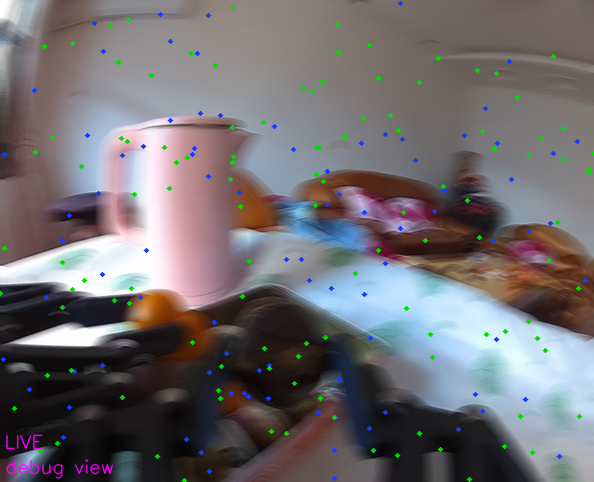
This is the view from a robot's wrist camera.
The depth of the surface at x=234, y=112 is 8ft.
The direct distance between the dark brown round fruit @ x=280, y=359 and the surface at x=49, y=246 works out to 8ft.
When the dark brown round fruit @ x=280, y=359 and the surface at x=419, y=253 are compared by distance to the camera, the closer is the dark brown round fruit @ x=280, y=359.
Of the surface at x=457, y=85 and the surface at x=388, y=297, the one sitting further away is the surface at x=457, y=85.
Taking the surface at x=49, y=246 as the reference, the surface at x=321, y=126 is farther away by 4ft.
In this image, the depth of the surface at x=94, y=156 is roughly 6ft.
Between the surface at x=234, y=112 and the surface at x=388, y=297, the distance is 8ft.
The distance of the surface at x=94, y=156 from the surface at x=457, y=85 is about 16ft.
